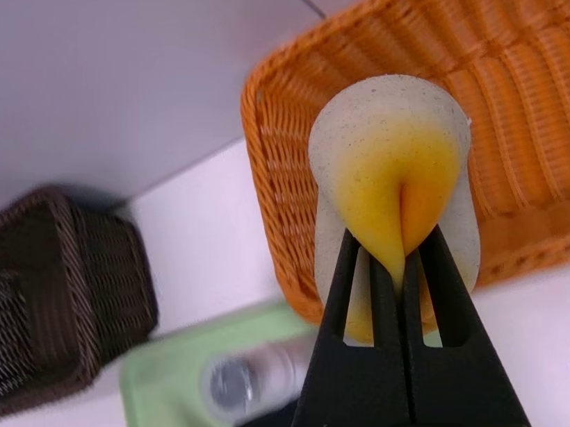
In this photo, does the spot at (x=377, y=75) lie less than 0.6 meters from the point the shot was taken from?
yes
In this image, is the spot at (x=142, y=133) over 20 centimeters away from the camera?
yes
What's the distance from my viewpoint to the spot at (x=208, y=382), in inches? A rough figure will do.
around 10 inches
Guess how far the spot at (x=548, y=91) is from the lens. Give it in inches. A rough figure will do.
around 12 inches
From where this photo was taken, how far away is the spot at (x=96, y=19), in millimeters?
around 279 millimeters
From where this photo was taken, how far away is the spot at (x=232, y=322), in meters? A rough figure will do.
around 0.45 meters
